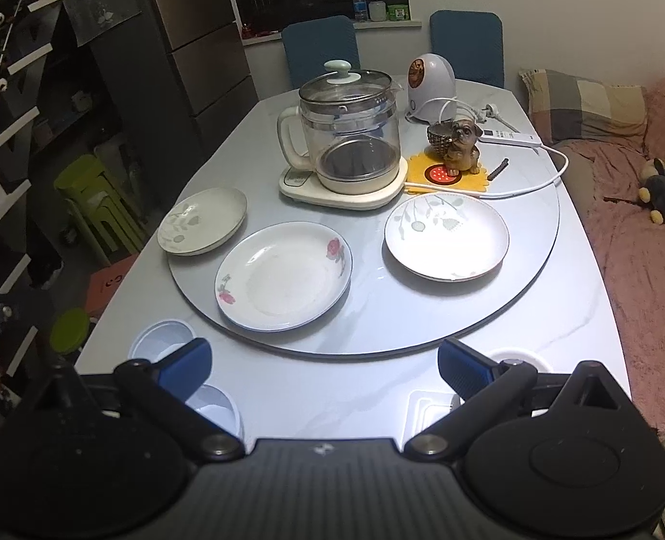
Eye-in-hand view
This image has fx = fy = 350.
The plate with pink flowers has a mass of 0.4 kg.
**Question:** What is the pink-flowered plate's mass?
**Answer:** The plate with pink flowers has a mass of 0.4 kg.

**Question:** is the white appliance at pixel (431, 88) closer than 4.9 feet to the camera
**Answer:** yes

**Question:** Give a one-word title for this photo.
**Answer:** Tableware

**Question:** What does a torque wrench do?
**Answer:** It tightens a bolt or nut to a chosen torque.

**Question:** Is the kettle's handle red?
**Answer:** No, it's white.

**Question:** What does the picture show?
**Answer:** A gripper is held over a white table with three patterned plates, a glass kettle, a small figurine and some plastic containers.

